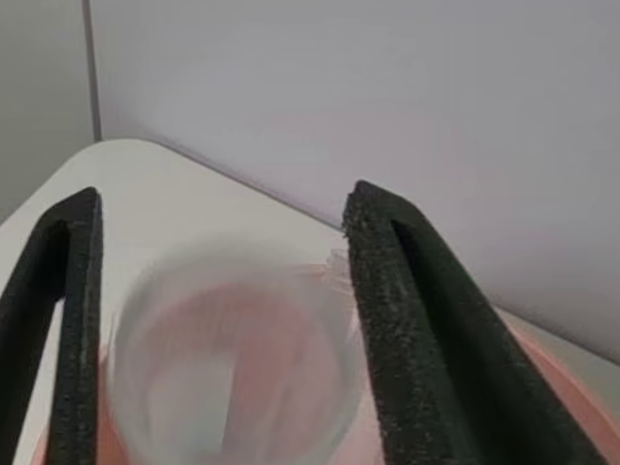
Q: depth from camera for point (230,83)
1. 20cm
2. 33cm
A: 2. 33cm
Q: Which of point (482,204) and point (106,86) is at the front, depth-wise?
1. point (482,204)
2. point (106,86)
A: 1. point (482,204)
Q: depth of point (370,121)
1. 31cm
2. 17cm
3. 57cm
4. 106cm
A: 1. 31cm
Q: Kindly provide the distance between point (106,86) and point (482,204).
1. 30cm
2. 16cm
A: 2. 16cm
Q: I want to know how far point (83,131) is from the camera.
1. 84cm
2. 40cm
A: 2. 40cm
